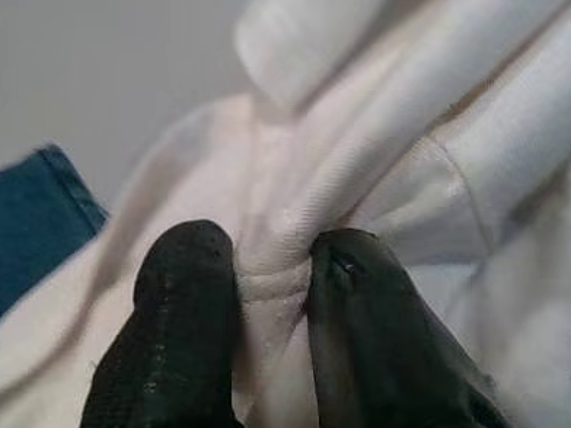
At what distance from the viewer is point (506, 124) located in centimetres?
9.2

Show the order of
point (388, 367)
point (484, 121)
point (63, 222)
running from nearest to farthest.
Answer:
point (388, 367), point (484, 121), point (63, 222)

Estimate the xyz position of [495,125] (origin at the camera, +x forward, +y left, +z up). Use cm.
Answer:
(9.2, -3.1, 1.3)

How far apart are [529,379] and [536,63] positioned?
0.049 m

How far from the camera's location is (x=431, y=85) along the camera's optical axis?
0.305 ft

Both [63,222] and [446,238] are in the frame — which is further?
[63,222]

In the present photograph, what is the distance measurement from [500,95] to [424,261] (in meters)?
0.029

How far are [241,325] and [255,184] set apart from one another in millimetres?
42

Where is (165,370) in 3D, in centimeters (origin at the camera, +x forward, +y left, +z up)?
(6.4, 1.3, -1.7)

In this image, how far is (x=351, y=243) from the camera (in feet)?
0.277

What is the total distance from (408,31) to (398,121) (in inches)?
0.80

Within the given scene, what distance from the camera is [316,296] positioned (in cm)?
8.5

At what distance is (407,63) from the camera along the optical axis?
9.4 cm

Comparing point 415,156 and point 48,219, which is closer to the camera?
point 415,156

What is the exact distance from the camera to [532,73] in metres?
0.091

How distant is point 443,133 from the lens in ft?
0.310

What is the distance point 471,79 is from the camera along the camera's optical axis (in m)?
0.094

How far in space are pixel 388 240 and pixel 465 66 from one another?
29 mm

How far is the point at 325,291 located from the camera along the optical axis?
82 millimetres

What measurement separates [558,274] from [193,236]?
0.200 feet

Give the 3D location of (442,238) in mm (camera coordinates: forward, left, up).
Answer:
(100, -25, -4)

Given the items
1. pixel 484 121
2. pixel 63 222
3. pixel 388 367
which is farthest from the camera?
pixel 63 222
